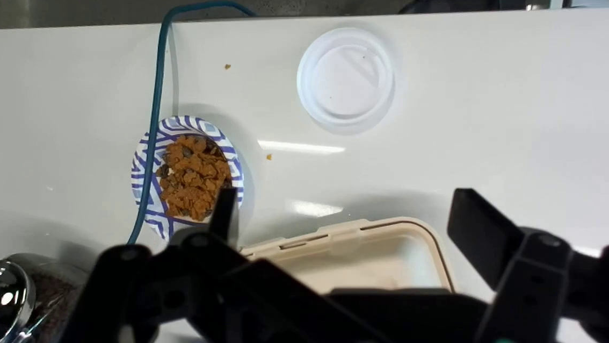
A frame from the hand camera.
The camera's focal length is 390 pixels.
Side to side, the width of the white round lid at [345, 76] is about 9.2 cm.
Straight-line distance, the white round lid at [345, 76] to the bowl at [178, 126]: 18.8 cm.
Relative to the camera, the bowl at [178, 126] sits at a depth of 43.8 cm.
